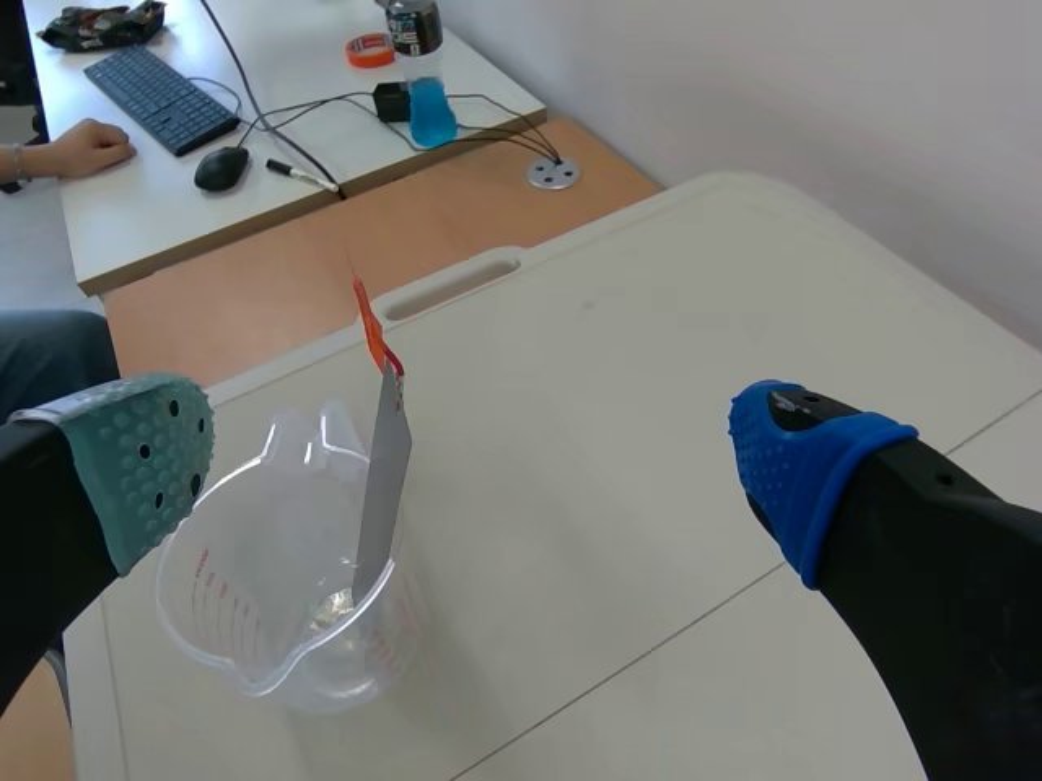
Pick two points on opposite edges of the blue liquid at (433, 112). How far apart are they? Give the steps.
Real size: about 5.8 cm
Endpoints: (410, 113), (451, 112)
Size in the image = sqrt((451 - 410)^2 + (113 - 112)^2) = 41 px
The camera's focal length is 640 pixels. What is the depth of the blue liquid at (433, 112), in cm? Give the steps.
Depth = focal length * real size / size in the image = 640 * 5.8 / 41 = 90.5 cm
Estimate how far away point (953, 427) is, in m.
0.351
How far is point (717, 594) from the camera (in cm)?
30.6
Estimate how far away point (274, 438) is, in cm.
27.7
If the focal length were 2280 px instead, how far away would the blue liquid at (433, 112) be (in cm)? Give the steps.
Depth = focal length * real size / size in the image = 2280 * 5.8 / 41 = 322.5 cm
